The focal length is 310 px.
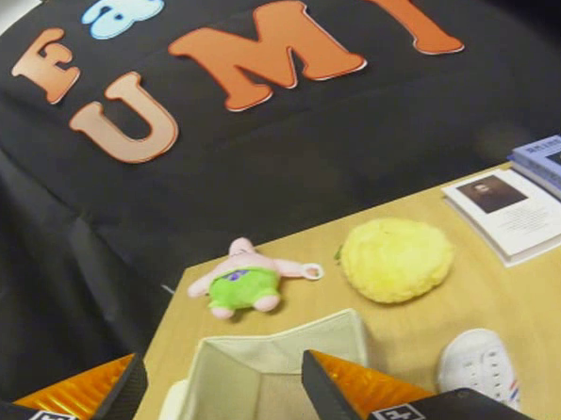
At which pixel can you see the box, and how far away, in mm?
(260, 400), 348 mm

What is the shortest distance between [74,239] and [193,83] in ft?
2.255

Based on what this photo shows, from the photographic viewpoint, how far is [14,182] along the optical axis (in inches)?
28.57

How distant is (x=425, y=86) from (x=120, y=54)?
721 mm

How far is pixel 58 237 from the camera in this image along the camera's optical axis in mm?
814

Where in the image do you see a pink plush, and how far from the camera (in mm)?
(246,278), 525 mm

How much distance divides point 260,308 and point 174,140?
51.2 cm

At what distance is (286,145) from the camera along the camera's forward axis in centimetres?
72.8

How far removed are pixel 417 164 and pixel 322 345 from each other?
603mm

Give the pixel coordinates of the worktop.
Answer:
(505, 297)

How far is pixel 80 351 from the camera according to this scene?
739 mm

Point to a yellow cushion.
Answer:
(397,259)

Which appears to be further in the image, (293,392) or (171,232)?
(171,232)

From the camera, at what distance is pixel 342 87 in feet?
2.107

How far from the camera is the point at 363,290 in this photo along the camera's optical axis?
1.410 ft

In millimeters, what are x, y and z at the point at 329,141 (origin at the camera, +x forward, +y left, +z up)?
(716, -120, 187)

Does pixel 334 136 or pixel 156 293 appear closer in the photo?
pixel 334 136

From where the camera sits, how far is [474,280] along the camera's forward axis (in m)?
0.396

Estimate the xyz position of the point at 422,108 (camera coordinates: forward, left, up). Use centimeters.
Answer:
(64.8, -34.6, 28.3)

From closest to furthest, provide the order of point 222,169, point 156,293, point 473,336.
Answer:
point 473,336 → point 222,169 → point 156,293

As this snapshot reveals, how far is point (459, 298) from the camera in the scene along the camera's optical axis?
383mm
